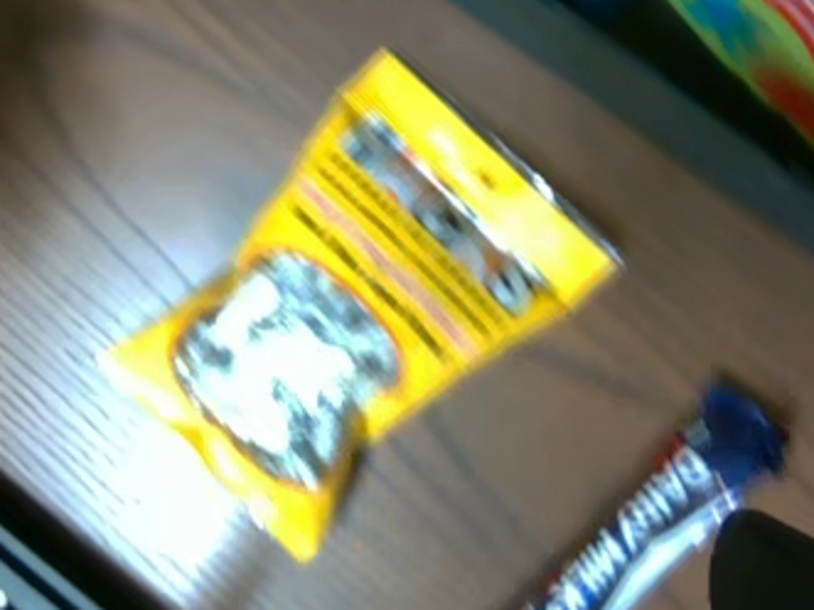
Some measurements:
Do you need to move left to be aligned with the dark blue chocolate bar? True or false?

false

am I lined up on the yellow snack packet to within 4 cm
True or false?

false

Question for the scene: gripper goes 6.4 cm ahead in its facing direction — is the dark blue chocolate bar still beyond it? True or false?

true

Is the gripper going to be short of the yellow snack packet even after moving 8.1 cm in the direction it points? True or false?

true

